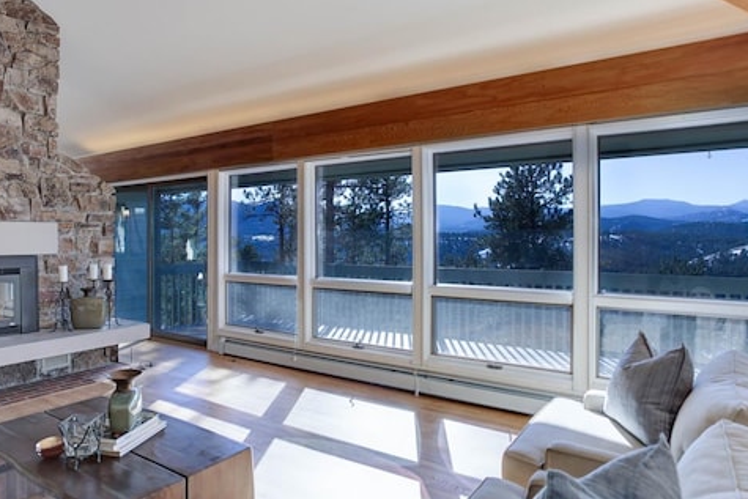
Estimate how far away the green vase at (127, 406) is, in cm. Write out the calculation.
Edge pixels: (121, 368), (121, 435)
True size ≈ 29.2 cm
Apparent size = 435 - 368 = 67 px
Focal length ≈ 490 px
Distance from the camera = focal length × true size / apparent size = 490 × 29.2 / 67 = 213.6 cm
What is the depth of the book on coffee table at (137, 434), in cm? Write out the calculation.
Edge pixels: (100, 453), (161, 416)
True size ≈ 30.8 cm
Apparent size = √((161 - 100)² + (453 - 416)²) = 71 px
Distance from the camera = focal length × true size / apparent size = 490 × 30.8 / 71 = 212.6 cm
